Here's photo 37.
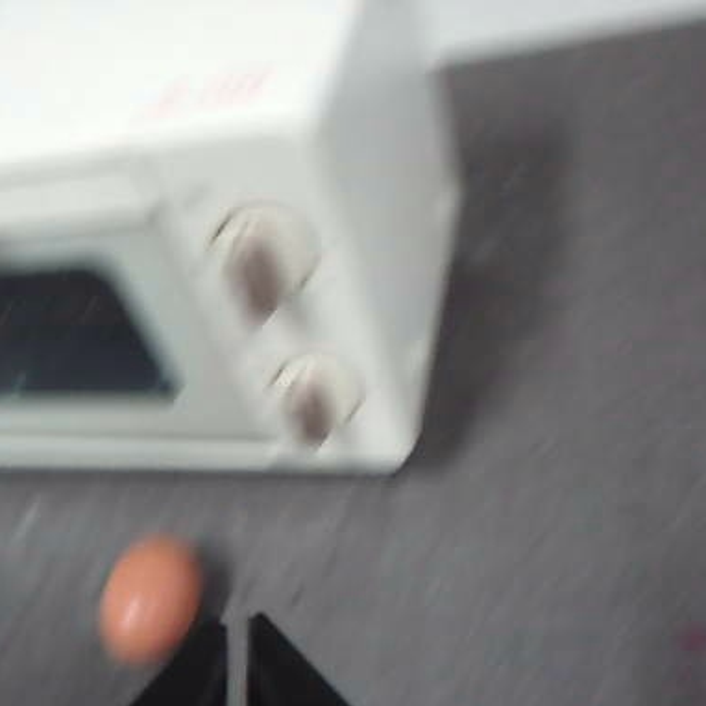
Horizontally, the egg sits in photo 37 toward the left.
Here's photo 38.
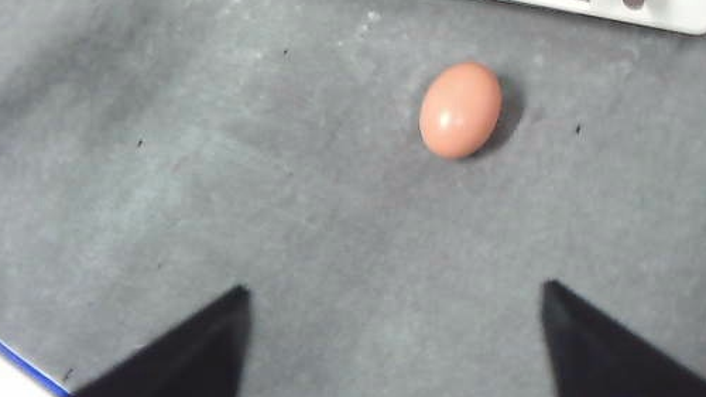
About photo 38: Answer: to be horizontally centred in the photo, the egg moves left.
